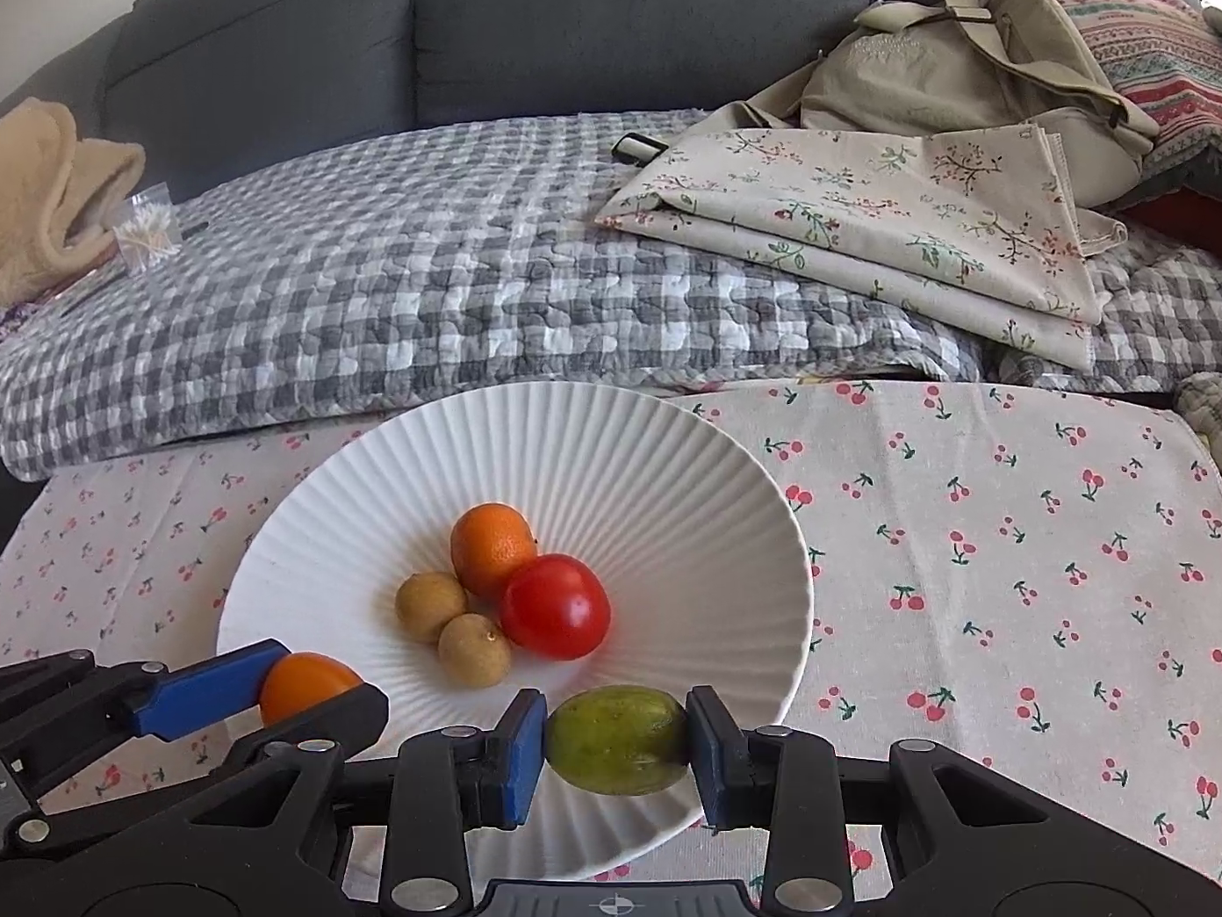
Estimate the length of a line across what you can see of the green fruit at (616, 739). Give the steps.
True size ≈ 2.3 cm
Edge pixels: (616, 685), (616, 796)
Apparent size = 796 - 685 = 111 px
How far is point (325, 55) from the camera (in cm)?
61.9
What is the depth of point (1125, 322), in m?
0.296
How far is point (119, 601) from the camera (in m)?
0.288
